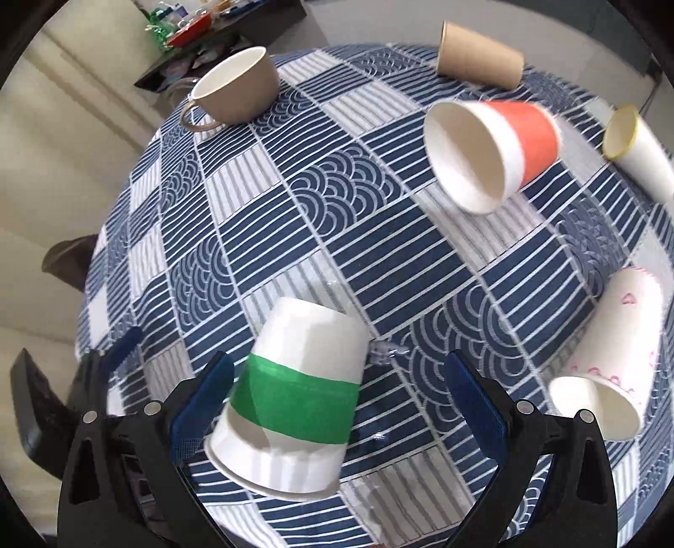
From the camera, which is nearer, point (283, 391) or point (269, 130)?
point (283, 391)

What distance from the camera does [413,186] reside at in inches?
6.95

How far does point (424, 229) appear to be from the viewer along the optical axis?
166 millimetres

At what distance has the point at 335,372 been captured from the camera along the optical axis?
0.353ft

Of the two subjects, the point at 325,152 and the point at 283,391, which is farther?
the point at 325,152

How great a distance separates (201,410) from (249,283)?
0.411 ft

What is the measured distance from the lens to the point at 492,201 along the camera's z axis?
13.3cm

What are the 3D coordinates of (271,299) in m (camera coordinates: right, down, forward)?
(-0.046, 0.013, 0.183)

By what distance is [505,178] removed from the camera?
0.104m

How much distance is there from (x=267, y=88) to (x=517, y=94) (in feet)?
0.905

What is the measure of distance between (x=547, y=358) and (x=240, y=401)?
0.591 ft

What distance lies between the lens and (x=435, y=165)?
6.50 inches

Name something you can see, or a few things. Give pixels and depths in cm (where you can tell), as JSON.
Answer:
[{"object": "green band", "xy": [297, 398]}, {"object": "small white cup", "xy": [638, 150]}, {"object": "pink-patterned cup", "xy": [615, 358]}, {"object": "orange-banded cup", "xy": [491, 150], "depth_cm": 10.8}, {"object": "brown paper cup", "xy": [480, 55]}]

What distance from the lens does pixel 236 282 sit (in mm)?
196

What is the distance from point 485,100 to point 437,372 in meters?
0.256

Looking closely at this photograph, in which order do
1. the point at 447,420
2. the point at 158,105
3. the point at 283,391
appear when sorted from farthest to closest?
the point at 158,105, the point at 447,420, the point at 283,391

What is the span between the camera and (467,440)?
0.401ft

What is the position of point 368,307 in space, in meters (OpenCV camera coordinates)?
(0.021, 0.017, 0.163)
